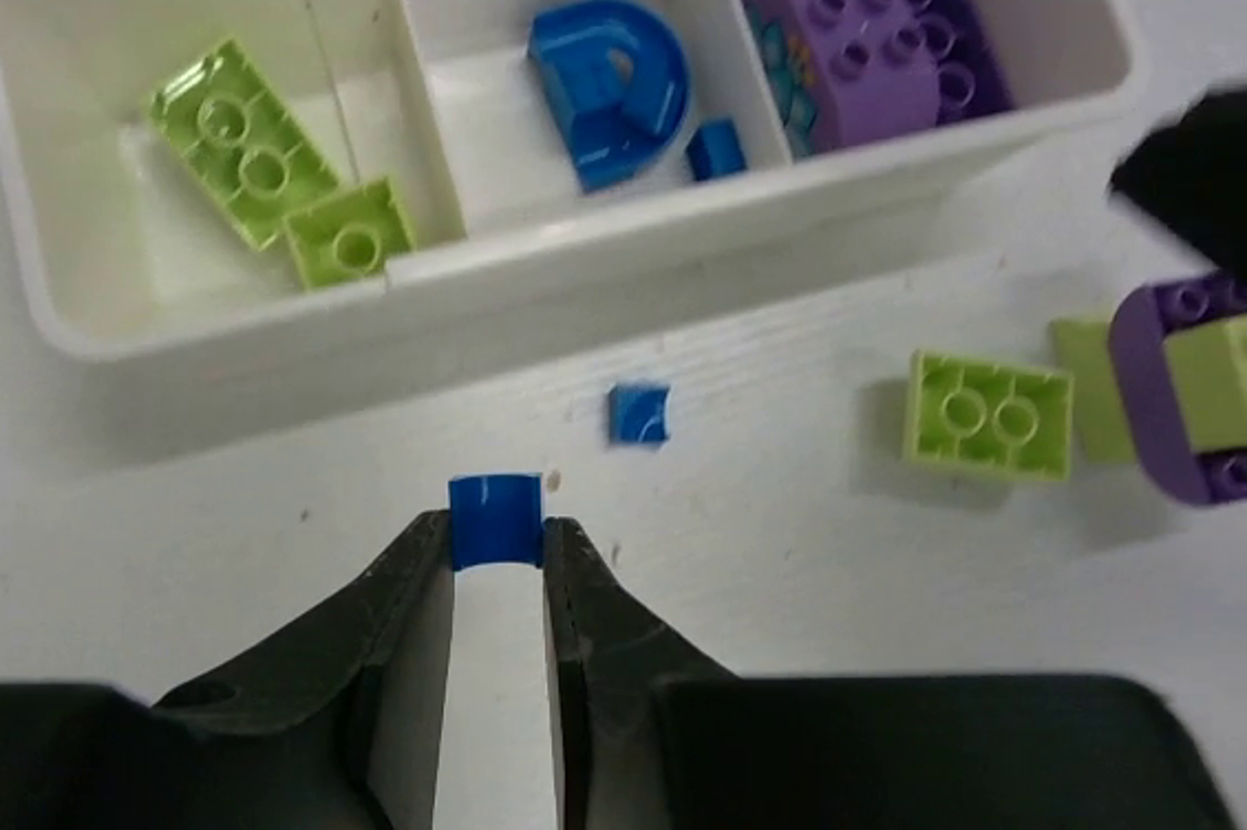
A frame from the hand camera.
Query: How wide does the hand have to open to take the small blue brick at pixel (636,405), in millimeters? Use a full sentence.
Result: The width across the small blue brick at pixel (636,405) works out to 16 millimeters.
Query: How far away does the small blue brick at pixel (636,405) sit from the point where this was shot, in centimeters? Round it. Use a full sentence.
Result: Looking through the camera, the small blue brick at pixel (636,405) is about 25 centimeters away.
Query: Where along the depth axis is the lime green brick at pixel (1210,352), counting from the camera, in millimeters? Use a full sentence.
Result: The lime green brick at pixel (1210,352) lies at roughly 220 millimeters from the camera.
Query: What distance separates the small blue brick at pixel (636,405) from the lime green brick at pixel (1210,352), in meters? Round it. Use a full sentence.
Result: A straight line from the small blue brick at pixel (636,405) to the lime green brick at pixel (1210,352) would be 0.15 meters long.
